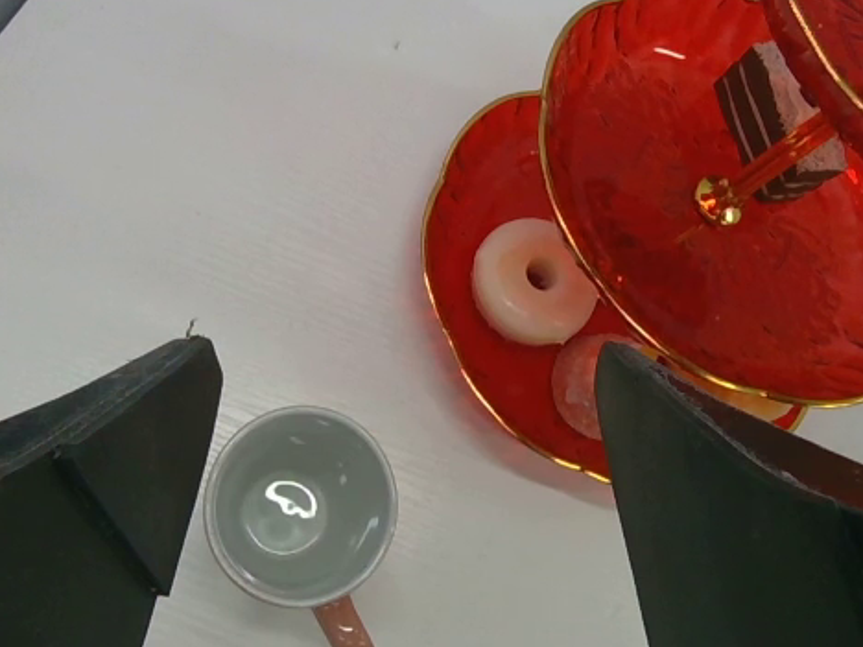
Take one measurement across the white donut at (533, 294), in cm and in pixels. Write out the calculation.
Actual span ≈ 6.8 cm
Edges: (495, 231), (562, 341)
Span in the image = √((562 - 495)² + (341 - 231)²) = 129 px
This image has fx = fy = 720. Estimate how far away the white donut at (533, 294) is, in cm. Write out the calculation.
Depth = focal length × actual span / span in the image = 720 × 6.8 / 129 = 38.0 cm
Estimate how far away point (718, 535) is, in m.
0.087
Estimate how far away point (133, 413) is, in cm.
10.6
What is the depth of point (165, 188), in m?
0.381
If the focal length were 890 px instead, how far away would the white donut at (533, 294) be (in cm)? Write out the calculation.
Depth = focal length × actual span / span in the image = 890 × 6.8 / 129 = 46.9 cm
